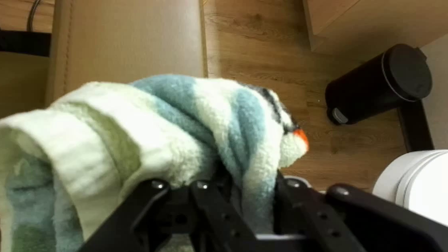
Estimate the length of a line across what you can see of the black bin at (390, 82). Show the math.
Physical size ~ 19.2 cm
Opposite edges: (368, 61), (385, 110)
Size in the image = sqrt((385 - 368)**2 + (110 - 61)**2) = 52 px
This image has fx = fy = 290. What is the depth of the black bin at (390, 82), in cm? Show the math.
Distance from the camera = focal length * physical size / size in the image = 290 * 19.2 / 52 = 107.1 cm
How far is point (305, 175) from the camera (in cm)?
108.2
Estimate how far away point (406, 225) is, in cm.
10.2
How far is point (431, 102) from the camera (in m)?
1.273
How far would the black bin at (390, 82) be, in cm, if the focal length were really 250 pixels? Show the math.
Distance from the camera = focal length * physical size / size in the image = 250 * 19.2 / 52 = 92.3 cm
